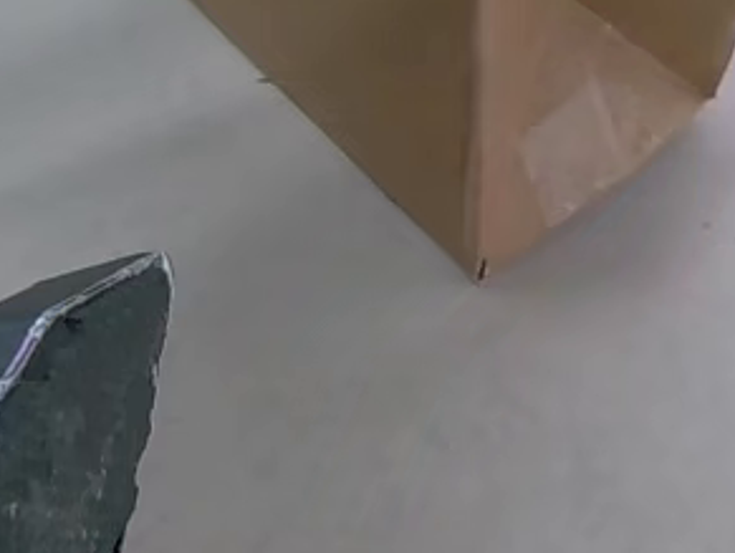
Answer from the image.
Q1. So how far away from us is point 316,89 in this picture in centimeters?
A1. Roughly 24.8 cm.

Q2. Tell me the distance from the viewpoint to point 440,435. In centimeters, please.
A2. Roughly 20.6 cm.

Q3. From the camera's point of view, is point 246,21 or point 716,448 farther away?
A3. Point 246,21.

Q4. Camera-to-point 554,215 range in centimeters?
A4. Roughly 23.8 cm.

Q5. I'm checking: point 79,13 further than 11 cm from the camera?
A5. Yes.

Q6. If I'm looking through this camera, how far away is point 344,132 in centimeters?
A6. Roughly 24.6 cm.

